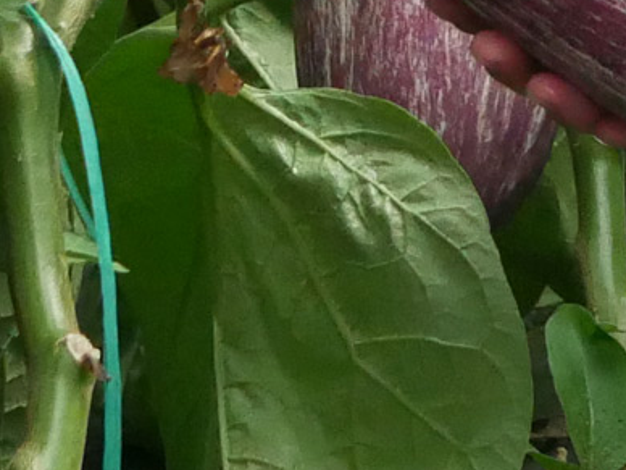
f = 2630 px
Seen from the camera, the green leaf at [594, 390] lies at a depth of 1.00 metres.
